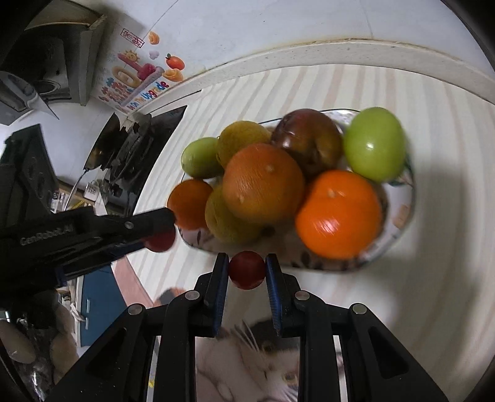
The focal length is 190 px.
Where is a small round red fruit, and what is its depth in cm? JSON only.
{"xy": [246, 265], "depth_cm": 11.7}
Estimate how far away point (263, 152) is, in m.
0.114
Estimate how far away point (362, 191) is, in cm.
10.5
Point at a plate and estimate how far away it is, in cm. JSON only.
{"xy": [396, 194], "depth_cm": 11.9}
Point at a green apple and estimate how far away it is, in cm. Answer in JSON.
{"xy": [373, 138], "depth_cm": 10.3}
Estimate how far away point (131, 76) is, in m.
0.459
